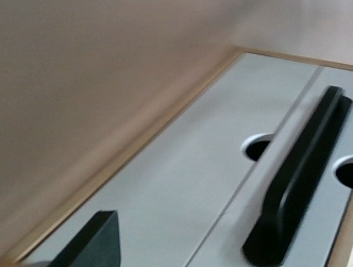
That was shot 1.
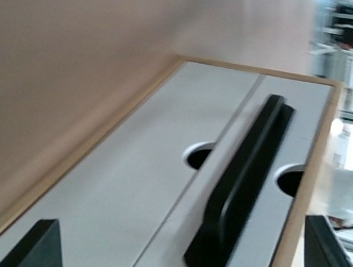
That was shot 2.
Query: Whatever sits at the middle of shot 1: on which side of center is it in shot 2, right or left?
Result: left
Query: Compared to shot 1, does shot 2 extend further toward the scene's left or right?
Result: right
